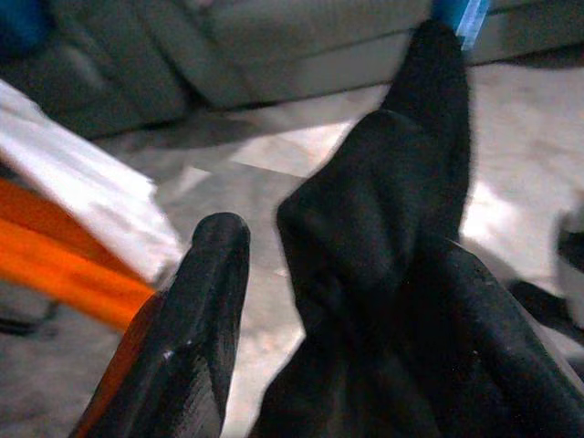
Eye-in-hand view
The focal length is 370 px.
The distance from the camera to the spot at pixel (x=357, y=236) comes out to 9.6 centimetres.
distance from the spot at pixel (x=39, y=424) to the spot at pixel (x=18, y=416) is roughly 7.3 centimetres
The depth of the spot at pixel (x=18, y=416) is 93.1 centimetres.
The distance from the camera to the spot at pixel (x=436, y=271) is 7.8 centimetres.
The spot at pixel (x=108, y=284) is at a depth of 72.0 centimetres.
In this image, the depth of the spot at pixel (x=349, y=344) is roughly 9.0 centimetres.
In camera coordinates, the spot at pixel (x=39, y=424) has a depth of 90.7 centimetres.
